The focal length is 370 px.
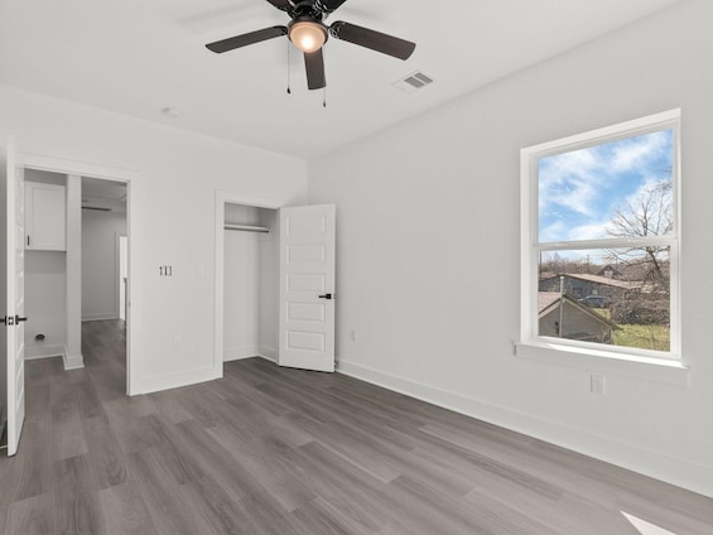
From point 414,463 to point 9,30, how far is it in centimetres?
389

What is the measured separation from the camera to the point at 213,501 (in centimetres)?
201

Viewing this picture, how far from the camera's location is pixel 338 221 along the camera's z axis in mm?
4676

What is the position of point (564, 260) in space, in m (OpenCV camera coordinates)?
(1.62, -0.05, 2.90)

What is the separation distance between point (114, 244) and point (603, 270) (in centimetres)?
931

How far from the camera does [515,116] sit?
2990 millimetres

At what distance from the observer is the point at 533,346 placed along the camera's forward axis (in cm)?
285

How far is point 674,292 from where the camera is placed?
2347 millimetres

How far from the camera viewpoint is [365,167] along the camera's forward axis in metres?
4.31

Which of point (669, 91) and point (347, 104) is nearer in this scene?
point (669, 91)

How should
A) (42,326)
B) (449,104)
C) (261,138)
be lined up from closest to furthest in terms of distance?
(449,104), (261,138), (42,326)

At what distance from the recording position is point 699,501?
2082mm

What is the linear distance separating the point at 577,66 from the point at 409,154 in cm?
156

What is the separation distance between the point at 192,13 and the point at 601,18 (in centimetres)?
254

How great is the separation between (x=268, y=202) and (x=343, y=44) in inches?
99.9

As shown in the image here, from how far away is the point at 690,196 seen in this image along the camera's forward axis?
222 centimetres

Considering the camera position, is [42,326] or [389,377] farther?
[42,326]

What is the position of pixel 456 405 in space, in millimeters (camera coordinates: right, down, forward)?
(903, 1257, 3351)

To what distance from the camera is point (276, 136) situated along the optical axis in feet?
13.9

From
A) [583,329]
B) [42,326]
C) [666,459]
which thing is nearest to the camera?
[666,459]

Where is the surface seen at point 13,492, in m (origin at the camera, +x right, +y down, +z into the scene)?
(-1.97, 1.29, 2.03)

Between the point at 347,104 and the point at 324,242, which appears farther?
the point at 324,242

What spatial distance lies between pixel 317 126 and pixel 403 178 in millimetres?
1092
